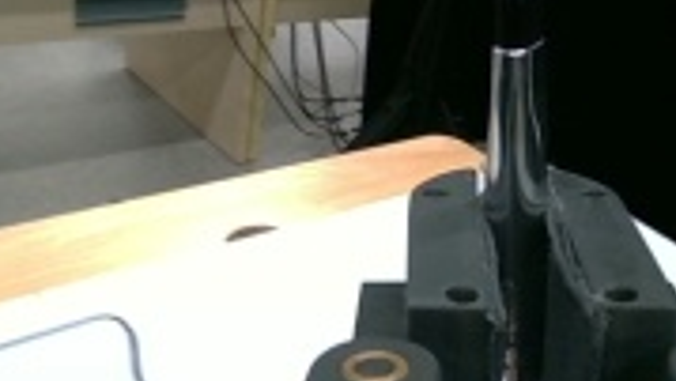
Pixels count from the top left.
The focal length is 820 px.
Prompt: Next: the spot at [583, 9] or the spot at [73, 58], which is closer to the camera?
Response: the spot at [583, 9]

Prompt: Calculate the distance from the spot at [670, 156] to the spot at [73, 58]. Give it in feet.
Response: 5.1 ft

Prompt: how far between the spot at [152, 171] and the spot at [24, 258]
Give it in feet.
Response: 4.3 ft

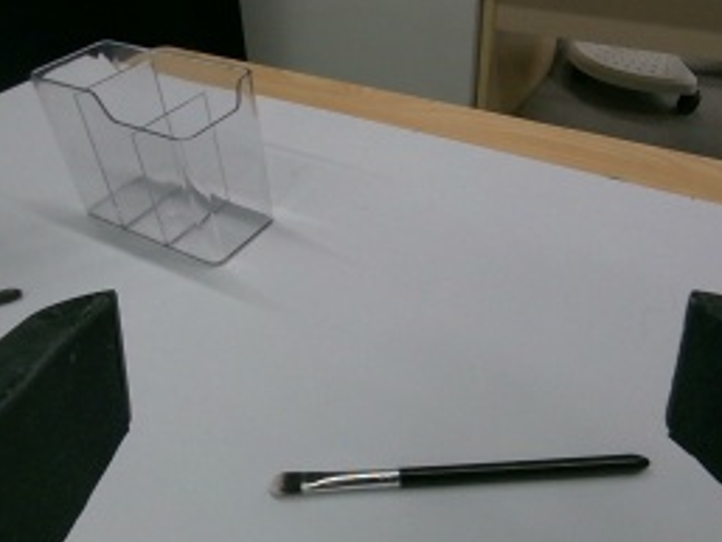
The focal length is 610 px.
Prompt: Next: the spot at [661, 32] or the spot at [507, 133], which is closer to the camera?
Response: the spot at [507, 133]

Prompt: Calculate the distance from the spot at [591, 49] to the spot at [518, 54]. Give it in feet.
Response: 1.1 ft

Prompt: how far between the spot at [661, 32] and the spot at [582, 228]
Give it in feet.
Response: 3.8 ft

